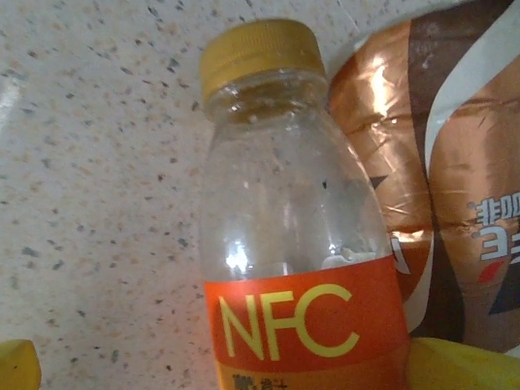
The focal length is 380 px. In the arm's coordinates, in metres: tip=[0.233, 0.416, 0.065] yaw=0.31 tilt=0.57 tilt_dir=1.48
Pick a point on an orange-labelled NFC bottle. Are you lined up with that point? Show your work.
Orange-labelled NFC bottle: pixel (302, 302)
Going straight down, the gripper lands at: (208, 344)
Error right in the picture: about 0.019 m
Error up in the picture: about 0.014 m
Picture right, in the arm's axes = (cos(yaw), sin(yaw)) = (cos(0.31), sin(0.31)) = (0.952, 0.305)
Picture up, in the arm's axes = (-sin(yaw), cos(yaw)) = (-0.305, 0.952)
Move = error right * picture right + error up * picture up = 0.019 * (0.952, 0.305) + 0.014 * (-0.305, 0.952) = (0.014, 0.019) m
New position = tip + move = (0.233, 0.416) + (0.014, 0.019) = (0.247, 0.435) m
Distance to move = sqrt(0.014^2 + 0.019^2) = 0.024 m
Lined up (within 0.02 m)? 0.024 >= 0.02, so no
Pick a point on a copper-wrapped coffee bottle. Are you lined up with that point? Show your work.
Copper-wrapped coffee bottle: pixel (446, 175)
Going straight down, the gripper lands at: (208, 344)
Error right in the picture: about 0.066 m
Error up in the picture: about 0.047 m
Picture right, in the arm's axes = (cos(yaw), sin(yaw)) = (cos(0.31), sin(0.31)) = (0.952, 0.305)
Picture up, in the arm's axes = (-sin(yaw), cos(yaw)) = (-0.305, 0.952)
Move = error right * picture right + error up * picture up = 0.066 * (0.952, 0.305) + 0.047 * (-0.305, 0.952) = (0.048, 0.065) m
New position = tip + move = (0.233, 0.416) + (0.048, 0.065) = (0.281, 0.481) m
Distance to move = sqrt(0.048^2 + 0.065^2) = 0.081 m
Lined up (within 0.02 m)? 0.081 >= 0.02, so no
